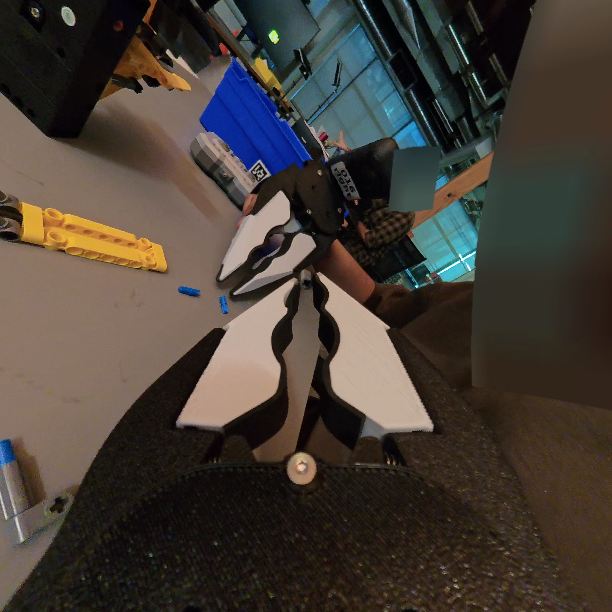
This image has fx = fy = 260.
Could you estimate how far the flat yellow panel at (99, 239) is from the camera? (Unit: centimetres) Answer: ~16.2 cm.
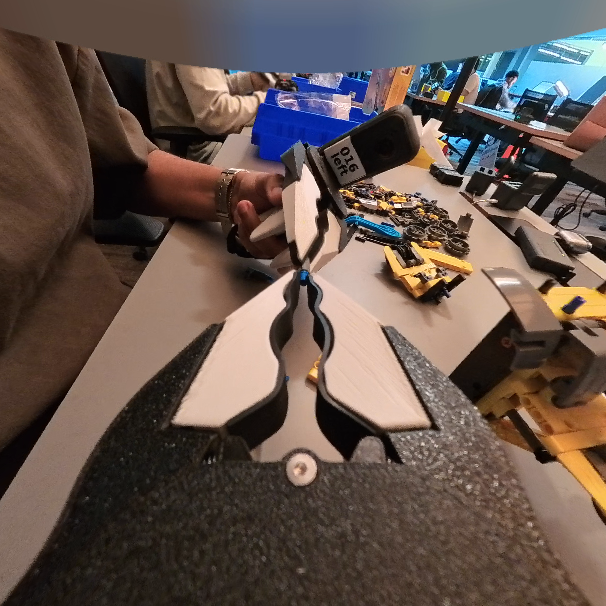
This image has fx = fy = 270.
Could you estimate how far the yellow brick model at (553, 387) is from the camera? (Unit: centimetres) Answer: ~15.0 cm.
